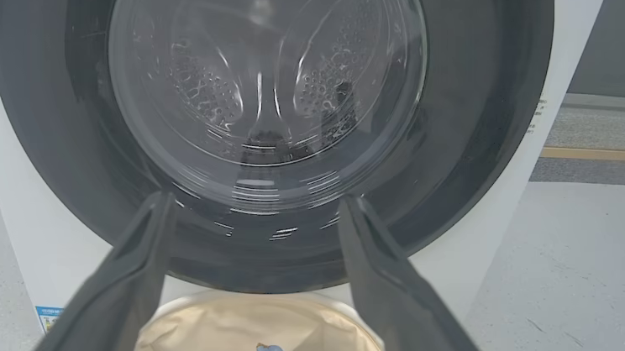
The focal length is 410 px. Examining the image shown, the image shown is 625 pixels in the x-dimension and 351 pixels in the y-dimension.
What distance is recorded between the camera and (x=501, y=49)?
14.97 inches

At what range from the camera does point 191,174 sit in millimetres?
474

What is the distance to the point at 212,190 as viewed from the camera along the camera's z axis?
47.5 centimetres

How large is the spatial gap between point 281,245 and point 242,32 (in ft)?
0.778

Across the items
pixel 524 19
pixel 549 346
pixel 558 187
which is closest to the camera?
pixel 524 19

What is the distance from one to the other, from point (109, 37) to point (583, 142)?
1.422 m

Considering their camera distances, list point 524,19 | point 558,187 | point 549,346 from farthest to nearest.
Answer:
point 558,187
point 549,346
point 524,19

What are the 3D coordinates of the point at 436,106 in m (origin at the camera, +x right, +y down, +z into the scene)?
(0.121, -0.067, 0.419)

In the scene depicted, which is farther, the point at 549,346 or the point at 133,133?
the point at 549,346

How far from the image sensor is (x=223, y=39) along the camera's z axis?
0.416 metres

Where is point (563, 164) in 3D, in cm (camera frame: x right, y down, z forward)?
(76.8, -3.2, 132.1)

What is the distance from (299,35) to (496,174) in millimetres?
246

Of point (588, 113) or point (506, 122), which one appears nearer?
point (506, 122)

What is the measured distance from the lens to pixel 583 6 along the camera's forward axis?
0.399 metres

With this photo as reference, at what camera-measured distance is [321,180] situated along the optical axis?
0.496 metres

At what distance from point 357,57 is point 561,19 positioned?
190 mm

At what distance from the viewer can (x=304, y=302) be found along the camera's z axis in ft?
1.764

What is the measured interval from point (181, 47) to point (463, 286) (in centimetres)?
47.2

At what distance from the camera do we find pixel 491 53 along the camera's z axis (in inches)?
15.07

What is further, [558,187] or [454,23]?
[558,187]

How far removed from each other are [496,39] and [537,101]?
74mm

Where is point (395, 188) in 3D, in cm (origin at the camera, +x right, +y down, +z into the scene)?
(9.1, 1.6, 46.1)

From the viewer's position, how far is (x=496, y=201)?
1.655ft
